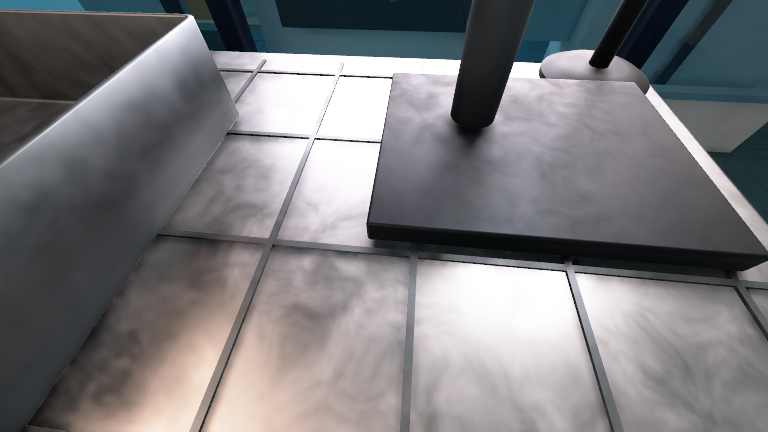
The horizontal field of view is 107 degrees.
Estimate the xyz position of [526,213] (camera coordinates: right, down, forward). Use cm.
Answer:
(17.0, -0.3, 34.1)

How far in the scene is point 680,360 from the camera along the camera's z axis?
27.7cm

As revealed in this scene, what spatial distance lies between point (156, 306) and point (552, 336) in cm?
42.5

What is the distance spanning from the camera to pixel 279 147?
47.2 centimetres

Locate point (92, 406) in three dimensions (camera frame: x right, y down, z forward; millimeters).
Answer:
(-267, 174, 261)

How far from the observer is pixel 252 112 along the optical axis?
53.3 centimetres

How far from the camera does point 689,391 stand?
0.262m

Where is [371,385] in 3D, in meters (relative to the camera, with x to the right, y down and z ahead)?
(-0.012, 0.159, 0.268)

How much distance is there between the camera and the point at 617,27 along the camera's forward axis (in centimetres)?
50.0

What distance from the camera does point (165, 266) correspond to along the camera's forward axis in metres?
0.345

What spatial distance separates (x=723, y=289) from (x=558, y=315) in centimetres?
19.5

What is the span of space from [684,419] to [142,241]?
584 mm

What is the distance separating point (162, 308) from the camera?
0.314m

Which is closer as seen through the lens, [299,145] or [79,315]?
[79,315]

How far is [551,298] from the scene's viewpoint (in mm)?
315

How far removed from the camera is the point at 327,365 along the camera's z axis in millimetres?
278

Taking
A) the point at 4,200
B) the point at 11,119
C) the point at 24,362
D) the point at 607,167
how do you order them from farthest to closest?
the point at 11,119 > the point at 607,167 > the point at 24,362 > the point at 4,200

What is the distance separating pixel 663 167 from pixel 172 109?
659mm

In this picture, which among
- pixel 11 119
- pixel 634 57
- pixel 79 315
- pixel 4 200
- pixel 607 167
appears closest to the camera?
pixel 4 200

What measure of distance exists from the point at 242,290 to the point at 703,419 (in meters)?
0.457

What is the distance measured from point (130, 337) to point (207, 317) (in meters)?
0.076

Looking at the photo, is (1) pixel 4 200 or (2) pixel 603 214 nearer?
(1) pixel 4 200

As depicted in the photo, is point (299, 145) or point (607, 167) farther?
point (299, 145)
